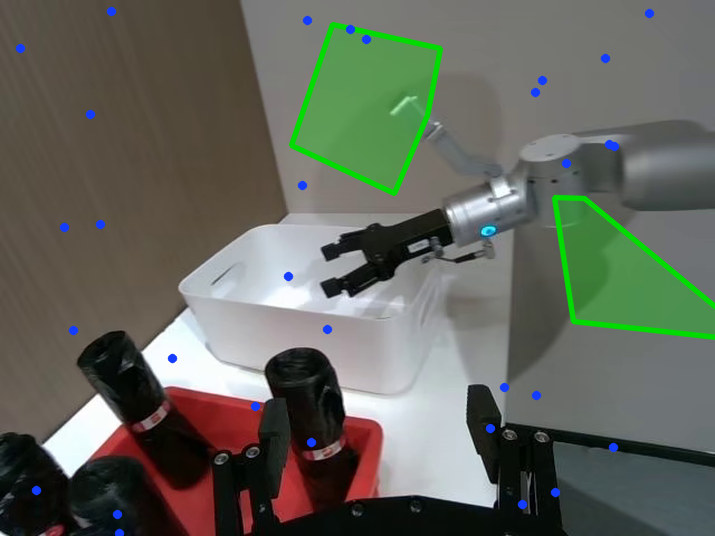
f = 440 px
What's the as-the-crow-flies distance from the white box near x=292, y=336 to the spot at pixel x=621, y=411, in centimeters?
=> distance from the white box near x=292, y=336 to the spot at pixel x=621, y=411 is roughly 96.1cm
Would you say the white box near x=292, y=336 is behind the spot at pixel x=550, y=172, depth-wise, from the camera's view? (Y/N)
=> Y.
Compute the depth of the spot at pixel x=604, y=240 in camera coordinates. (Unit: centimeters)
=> The range from the camera to the spot at pixel x=604, y=240 is 87.5cm.
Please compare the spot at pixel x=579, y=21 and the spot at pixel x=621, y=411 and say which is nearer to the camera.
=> Between the spot at pixel x=579, y=21 and the spot at pixel x=621, y=411, the one closer to the camera is the spot at pixel x=579, y=21.
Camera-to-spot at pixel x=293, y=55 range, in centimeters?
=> From the lens, the spot at pixel x=293, y=55 is about 83.5cm away.
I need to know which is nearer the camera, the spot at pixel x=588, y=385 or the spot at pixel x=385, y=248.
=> Between the spot at pixel x=385, y=248 and the spot at pixel x=588, y=385, the nearer to the camera turns out to be the spot at pixel x=385, y=248.
